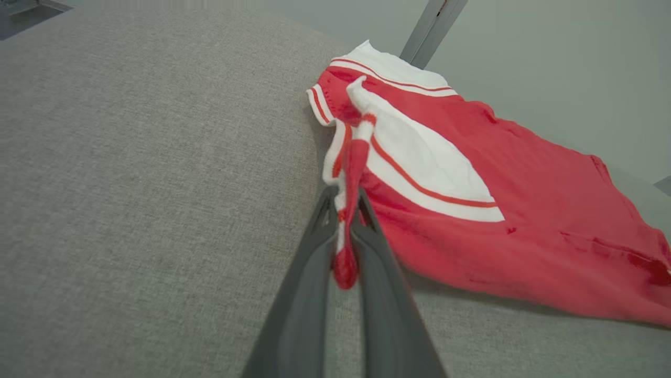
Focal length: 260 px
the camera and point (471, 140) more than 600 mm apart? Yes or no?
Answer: no
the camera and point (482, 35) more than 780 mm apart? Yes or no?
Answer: no
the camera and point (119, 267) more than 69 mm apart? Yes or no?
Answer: yes
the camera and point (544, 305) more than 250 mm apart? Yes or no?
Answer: no
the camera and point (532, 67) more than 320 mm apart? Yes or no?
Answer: yes
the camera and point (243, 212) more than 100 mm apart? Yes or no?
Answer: yes
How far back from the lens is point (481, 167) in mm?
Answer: 241
